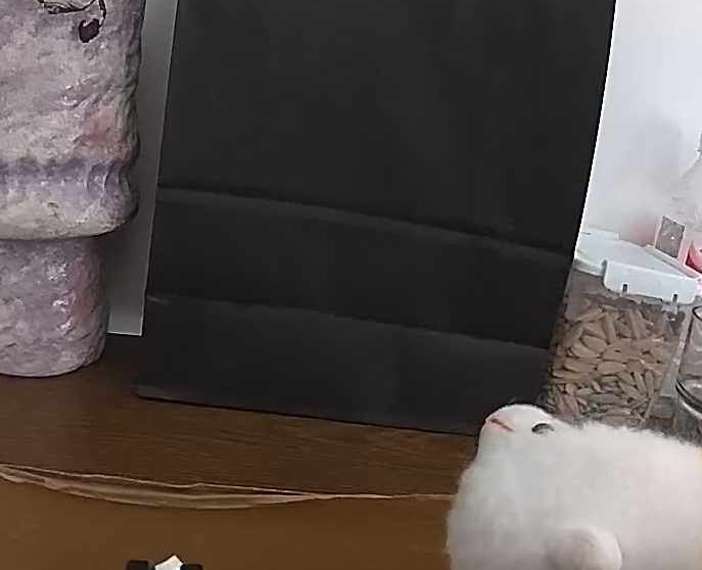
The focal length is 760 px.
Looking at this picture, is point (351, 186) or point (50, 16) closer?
point (50, 16)

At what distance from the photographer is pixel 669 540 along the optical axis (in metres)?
0.160

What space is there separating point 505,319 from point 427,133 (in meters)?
0.122

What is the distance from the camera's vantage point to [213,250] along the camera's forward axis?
434 millimetres

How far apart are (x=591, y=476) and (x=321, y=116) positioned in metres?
0.304

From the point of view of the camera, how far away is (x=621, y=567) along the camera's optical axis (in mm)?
155

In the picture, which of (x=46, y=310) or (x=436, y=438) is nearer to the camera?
(x=46, y=310)

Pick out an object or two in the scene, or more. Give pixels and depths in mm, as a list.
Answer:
- white-and-yellow plush (622, 542): 157 mm
- open box (172, 515): 244 mm

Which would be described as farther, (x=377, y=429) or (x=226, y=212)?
(x=377, y=429)

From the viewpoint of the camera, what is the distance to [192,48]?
1.326ft

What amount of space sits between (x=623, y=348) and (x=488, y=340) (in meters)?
0.105

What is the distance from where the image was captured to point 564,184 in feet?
1.462

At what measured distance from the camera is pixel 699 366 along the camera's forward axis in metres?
0.500

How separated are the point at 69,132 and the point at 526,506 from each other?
1.089ft

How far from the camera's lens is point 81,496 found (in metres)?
0.236

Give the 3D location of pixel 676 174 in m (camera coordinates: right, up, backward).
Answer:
(0.270, 0.096, -0.583)

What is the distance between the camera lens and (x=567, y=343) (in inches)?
19.46

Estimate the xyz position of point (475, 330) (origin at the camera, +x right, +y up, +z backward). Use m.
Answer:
(0.078, -0.026, -0.470)
